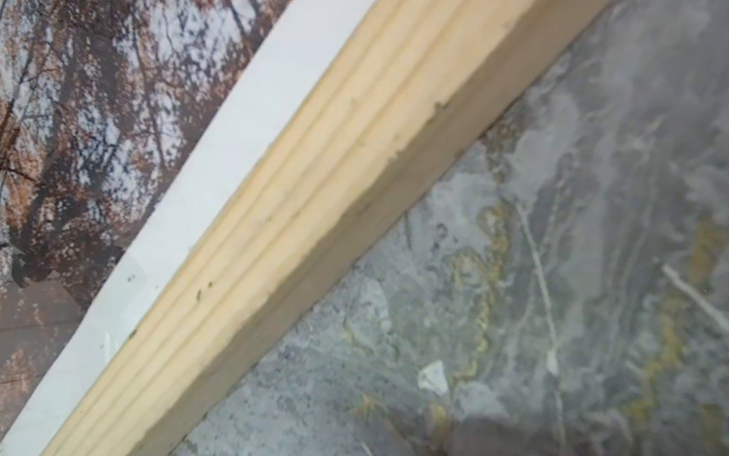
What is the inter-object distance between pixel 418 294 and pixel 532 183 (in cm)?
2.8

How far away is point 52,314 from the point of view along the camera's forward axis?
164mm

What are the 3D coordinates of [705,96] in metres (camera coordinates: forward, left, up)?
(0.079, -0.046, 0.017)

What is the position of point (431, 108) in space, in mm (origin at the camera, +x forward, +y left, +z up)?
(80, -9, 16)

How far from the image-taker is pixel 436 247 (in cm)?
10.1

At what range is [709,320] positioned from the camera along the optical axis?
7.9 cm

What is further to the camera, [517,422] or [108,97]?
[108,97]

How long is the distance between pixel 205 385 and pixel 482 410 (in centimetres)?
5.9

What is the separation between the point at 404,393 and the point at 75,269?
0.349 feet

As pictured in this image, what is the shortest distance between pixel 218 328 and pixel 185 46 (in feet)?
0.205

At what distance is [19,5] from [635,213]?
19.3 centimetres

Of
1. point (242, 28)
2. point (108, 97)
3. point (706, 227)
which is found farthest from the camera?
point (108, 97)

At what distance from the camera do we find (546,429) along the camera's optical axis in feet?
0.301

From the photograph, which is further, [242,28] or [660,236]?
[242,28]

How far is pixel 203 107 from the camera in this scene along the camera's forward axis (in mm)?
121

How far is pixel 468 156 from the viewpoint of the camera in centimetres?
9.7

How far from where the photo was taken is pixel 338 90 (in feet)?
0.291

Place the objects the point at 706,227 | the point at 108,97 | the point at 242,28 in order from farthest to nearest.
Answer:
the point at 108,97
the point at 242,28
the point at 706,227

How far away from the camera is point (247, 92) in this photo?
0.371ft

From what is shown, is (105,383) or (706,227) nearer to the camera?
(706,227)

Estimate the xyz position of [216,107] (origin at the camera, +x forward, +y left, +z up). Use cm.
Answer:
(11.8, 3.4, 2.5)

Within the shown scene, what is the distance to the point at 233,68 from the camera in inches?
4.53
